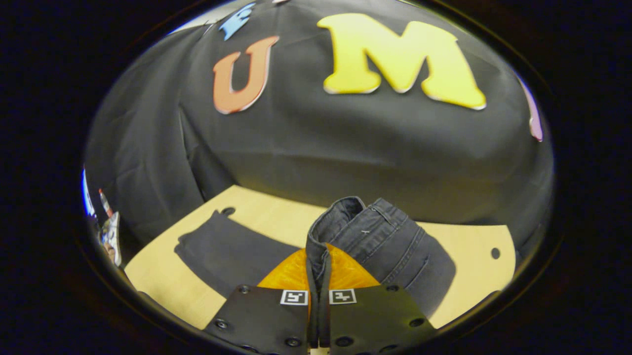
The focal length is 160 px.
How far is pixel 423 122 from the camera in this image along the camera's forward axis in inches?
11.34

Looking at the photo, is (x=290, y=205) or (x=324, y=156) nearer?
(x=324, y=156)

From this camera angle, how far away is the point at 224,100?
1.190 ft

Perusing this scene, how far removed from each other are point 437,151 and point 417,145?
62mm

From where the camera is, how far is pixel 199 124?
0.414 meters

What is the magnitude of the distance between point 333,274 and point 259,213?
0.566 meters

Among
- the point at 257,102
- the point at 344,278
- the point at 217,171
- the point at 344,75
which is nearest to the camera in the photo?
the point at 344,278

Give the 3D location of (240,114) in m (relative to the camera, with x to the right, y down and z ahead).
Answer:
(-0.223, -0.222, 0.389)

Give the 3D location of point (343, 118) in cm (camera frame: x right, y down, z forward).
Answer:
(6.5, -16.8, 34.3)

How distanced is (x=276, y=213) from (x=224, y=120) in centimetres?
42.6

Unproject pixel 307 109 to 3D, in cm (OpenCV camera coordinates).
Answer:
(-2.1, -20.0, 35.1)

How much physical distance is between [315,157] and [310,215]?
0.264 meters

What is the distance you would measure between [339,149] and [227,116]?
357 millimetres

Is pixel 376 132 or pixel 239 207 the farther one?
pixel 239 207

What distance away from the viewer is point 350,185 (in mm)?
441

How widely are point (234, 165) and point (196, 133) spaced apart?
0.221 m

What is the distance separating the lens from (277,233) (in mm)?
499

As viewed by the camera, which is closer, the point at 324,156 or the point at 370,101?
the point at 370,101

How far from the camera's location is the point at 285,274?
8.7 centimetres

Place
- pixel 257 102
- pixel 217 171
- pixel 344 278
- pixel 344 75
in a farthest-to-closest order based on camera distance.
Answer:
pixel 217 171 > pixel 257 102 > pixel 344 75 > pixel 344 278

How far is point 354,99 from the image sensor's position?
313mm

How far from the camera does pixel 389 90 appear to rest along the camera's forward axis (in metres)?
0.280

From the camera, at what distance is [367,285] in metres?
0.073
